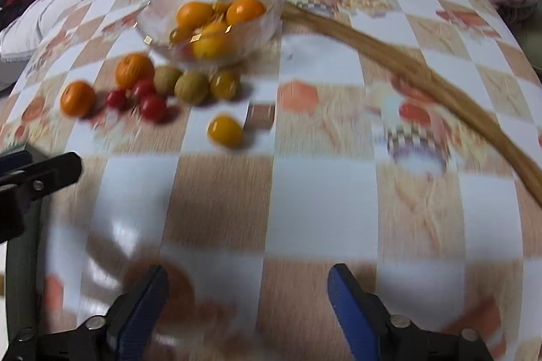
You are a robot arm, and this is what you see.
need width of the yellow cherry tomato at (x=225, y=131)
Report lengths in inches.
0.9 inches
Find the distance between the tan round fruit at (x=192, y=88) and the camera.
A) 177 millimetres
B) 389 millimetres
A
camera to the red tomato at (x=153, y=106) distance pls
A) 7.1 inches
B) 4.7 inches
A
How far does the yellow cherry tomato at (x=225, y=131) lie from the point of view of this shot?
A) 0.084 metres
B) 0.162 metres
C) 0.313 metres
B
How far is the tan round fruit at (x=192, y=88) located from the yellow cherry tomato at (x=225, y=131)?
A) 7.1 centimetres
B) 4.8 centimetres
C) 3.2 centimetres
B
